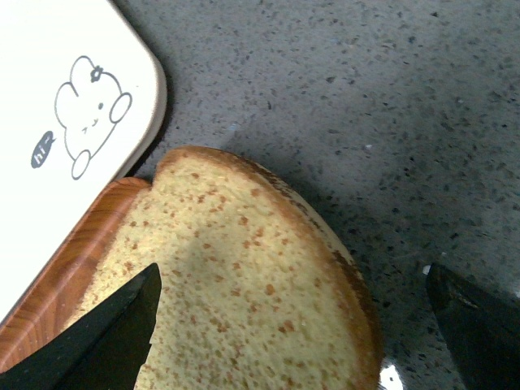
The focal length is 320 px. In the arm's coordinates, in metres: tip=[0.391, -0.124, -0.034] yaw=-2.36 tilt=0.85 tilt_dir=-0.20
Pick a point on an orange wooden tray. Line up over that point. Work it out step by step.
Orange wooden tray: pixel (36, 320)
Going straight down, the gripper lands at: (285, 271)
Offset right in the image ~ -0.192 m
Offset up in the image ~ -0.043 m
Image right, in the arm's axes = (cos(yaw), sin(yaw)) = (cos(-2.36), sin(-2.36)) = (-0.710, -0.704)
Image up, in the arm's axes = (-sin(yaw), cos(yaw)) = (0.704, -0.710)
Move = offset right * image right + offset up * image up = -0.192 * (-0.710, -0.704) + (-0.043) * (0.704, -0.710) = (0.106, 0.166) m
New position = tip + move = (0.391, -0.124) + (0.106, 0.166) = (0.497, 0.042) m
Length of the move = sqrt(0.106**2 + 0.166**2) = 0.197 m
Lined up before moving (within 0.02 m)? 0.197 >= 0.02, so no
